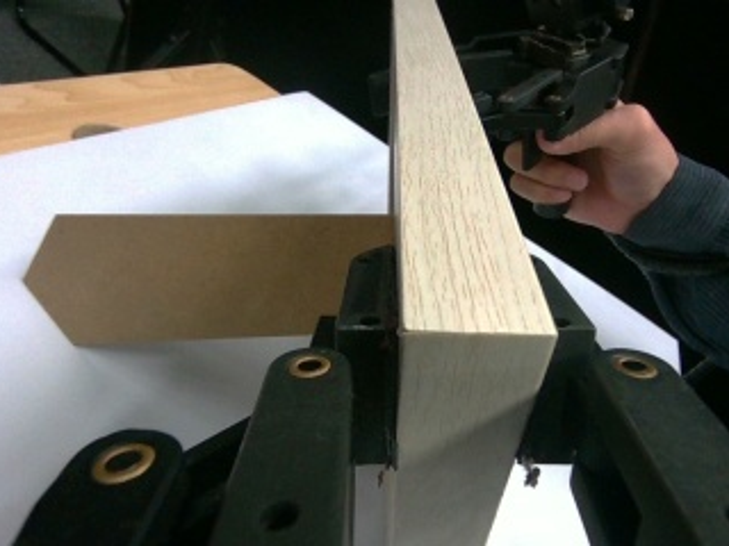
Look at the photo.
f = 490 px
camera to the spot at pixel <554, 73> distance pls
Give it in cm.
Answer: 24.3 centimetres
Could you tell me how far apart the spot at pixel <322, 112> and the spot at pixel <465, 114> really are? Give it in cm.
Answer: 42.7 centimetres
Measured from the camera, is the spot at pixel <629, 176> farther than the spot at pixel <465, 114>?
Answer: yes
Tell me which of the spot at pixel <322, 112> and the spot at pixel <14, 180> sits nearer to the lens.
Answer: the spot at pixel <14, 180>
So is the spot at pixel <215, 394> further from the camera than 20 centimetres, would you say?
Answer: yes
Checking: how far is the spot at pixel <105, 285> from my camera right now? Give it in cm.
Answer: 24.4 centimetres
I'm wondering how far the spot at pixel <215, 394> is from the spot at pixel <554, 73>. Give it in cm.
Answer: 23.3 centimetres
